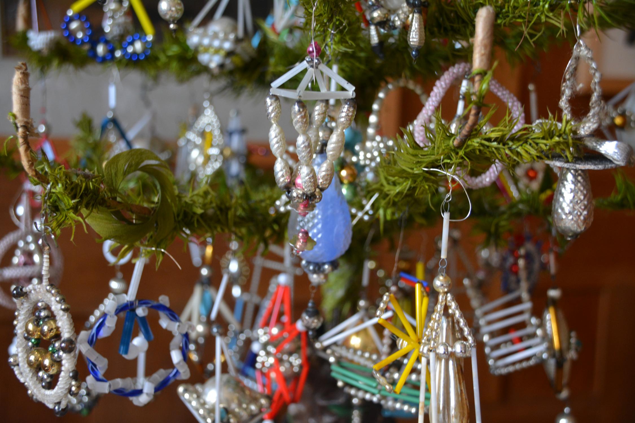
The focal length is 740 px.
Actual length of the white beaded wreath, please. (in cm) 8.0cm
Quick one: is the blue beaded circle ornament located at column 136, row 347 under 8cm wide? Yes
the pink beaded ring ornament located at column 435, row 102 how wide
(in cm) 6.2cm
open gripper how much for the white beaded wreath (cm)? 3.1cm
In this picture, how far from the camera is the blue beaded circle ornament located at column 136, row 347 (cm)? 44.0cm
